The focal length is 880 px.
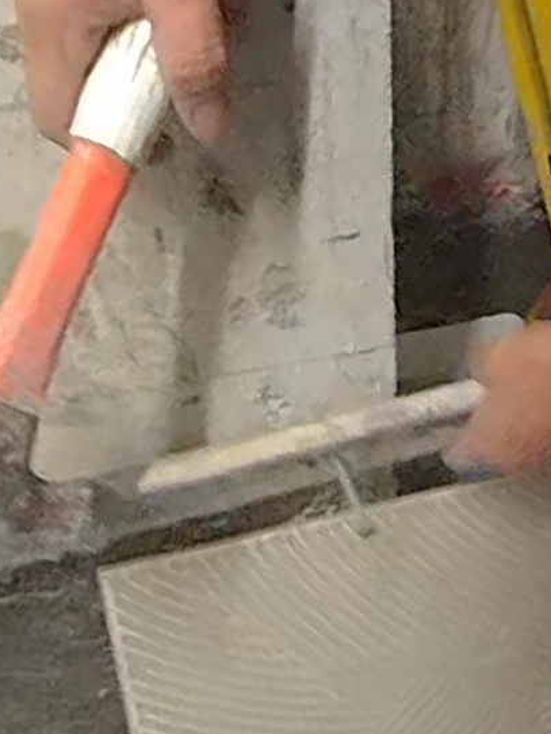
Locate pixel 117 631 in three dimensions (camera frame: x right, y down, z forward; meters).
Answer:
(-0.087, 0.149, 0.508)

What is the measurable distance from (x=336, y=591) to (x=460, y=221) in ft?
1.960

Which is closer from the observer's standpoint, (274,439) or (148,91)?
(148,91)

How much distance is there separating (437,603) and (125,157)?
1.184 ft

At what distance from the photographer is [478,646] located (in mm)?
562

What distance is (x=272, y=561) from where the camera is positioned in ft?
1.735

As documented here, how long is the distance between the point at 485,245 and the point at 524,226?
50 mm

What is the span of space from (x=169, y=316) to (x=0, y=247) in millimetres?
85

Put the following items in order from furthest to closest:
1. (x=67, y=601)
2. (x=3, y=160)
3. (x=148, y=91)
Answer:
(x=67, y=601), (x=3, y=160), (x=148, y=91)

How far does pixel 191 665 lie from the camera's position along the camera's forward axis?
52.3 cm

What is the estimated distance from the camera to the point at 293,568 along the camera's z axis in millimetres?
532

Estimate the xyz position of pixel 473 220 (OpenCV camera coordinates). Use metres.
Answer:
(0.233, -0.172, 1.018)

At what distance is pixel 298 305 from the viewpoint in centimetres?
46.8

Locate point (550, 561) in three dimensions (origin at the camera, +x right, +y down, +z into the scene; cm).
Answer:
(18.1, 12.8, 56.0)

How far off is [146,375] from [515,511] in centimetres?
24.9

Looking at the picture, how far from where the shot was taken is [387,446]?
1.522 feet

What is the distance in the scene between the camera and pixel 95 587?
0.519 m

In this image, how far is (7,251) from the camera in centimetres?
42.1

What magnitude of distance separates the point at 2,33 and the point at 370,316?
21.9 centimetres

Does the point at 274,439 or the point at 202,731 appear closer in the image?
the point at 274,439

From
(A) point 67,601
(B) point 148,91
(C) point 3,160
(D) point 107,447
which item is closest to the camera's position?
(B) point 148,91

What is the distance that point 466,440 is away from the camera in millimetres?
467

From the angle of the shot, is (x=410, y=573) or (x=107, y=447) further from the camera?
(x=410, y=573)
